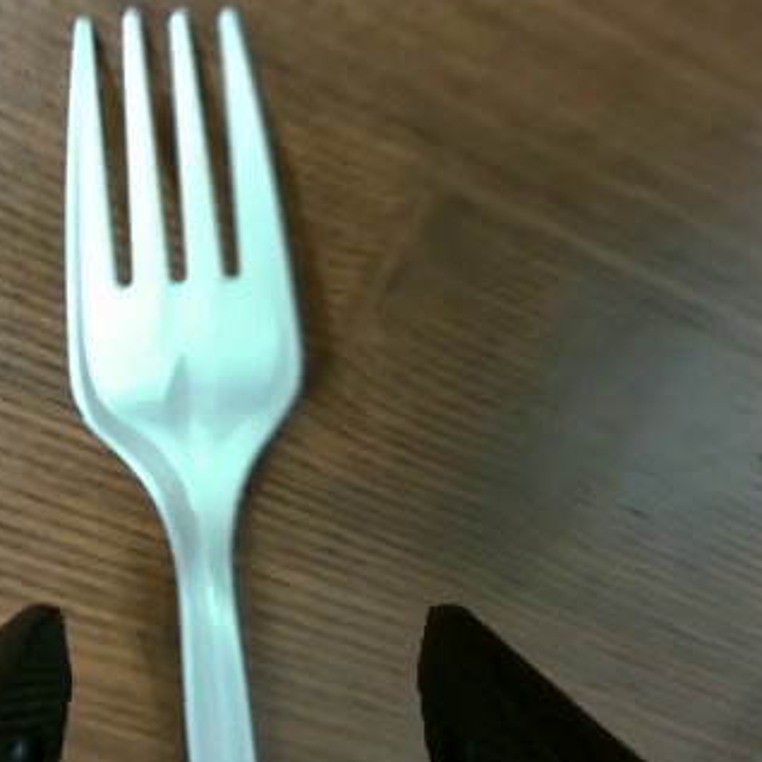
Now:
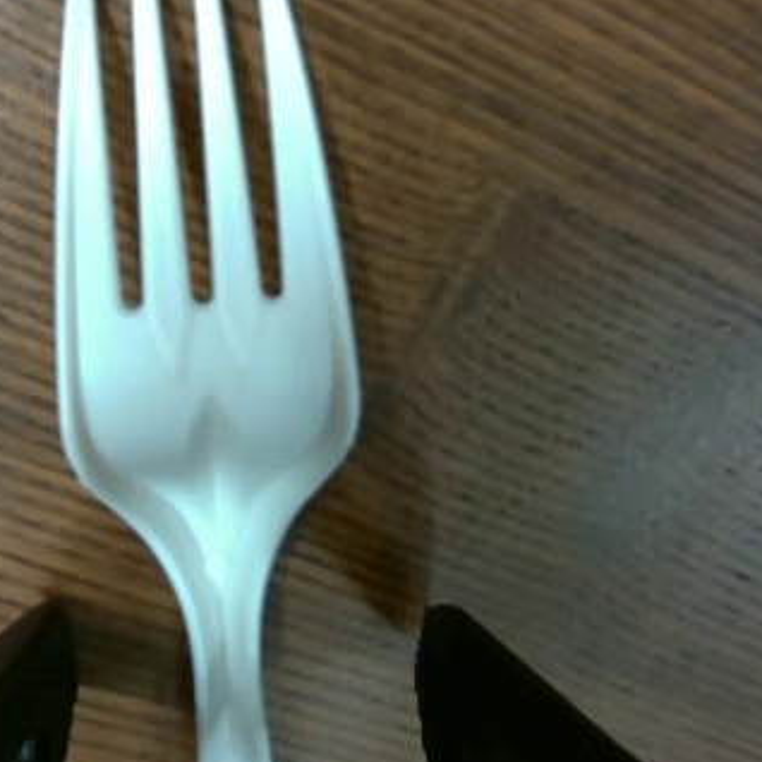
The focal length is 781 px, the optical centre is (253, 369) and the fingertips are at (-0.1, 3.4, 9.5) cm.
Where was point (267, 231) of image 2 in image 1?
[227, 226]
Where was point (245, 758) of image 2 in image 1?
[223, 671]
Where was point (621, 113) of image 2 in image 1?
[514, 134]
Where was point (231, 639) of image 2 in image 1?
[208, 565]
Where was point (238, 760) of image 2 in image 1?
[217, 674]
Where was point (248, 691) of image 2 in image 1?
[224, 611]
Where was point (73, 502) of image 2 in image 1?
[78, 448]
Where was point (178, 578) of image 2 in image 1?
[165, 513]
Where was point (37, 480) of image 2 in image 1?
[48, 430]
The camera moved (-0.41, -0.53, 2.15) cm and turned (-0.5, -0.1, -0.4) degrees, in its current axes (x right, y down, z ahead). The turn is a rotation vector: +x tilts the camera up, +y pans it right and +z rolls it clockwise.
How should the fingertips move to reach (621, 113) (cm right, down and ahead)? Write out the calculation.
Match in image 1: (514, 134)
Lens distortion: small
Without the rotation = (514, 134) rotated by (0.5, 0.1, 0.4) degrees = (518, 128)
Parallax in x = 518 - 621 = -103 px
Pixels from centre = 518 - 253 = 265 px
Depth = (focal length * move right - pixels from centre * move ahead) / parallax = (781 * (-0.41) - 265 * 2.15) / (-103) = (-320.21 - 569.75) / (-103) = -889.96 / (-103) = 8.6 cm
Right of the camera = (x - centre x) * depth / focal length = (621 - 253) * 8.6 / 781 = 4.1 cm
Down from the camera = (y - centre y) * depth / focal length = (113 - 369) * 8.6 / 781 = -2.8 cm
From the fingertips = (right, down, depth) - fingertips = (4.1, -2.8, 8.6) - (-0.1, 3.4, 9.5) = (4.2, -6.2, -0.9) cm
Between the fingers? no
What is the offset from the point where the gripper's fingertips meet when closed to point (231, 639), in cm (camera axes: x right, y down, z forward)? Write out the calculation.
Match in image 1: (208, 565)
Lens distortion: small
Without the rotation = (208, 565) rotated by (0.5, 0.1, 0.4) degrees = (208, 557)
Parallax in y = 557 - 639 = -82 px
Pixels from centre = 557 - 369 = 188 px
Depth = (focal length * move down - pixels from centre * move ahead) / parallax = (781 * (-0.53) - 188 * 2.15) / (-82) = (-413.93 - 404.2) / (-82) = -818.13 / (-82) = 10.0 cm
Right of the camera = (x - centre x) * depth / focal length = (231 - 253) * 10.0 / 781 = -0.3 cm
Down from the camera = (y - centre y) * depth / focal length = (639 - 369) * 10.0 / 781 = 3.5 cm
From the fingertips = (right, down, depth) - fingertips = (-0.3, 3.5, 10.0) - (-0.1, 3.4, 9.5) = (-0.2, 0.1, 0.5) cm
Between the fingers? yes
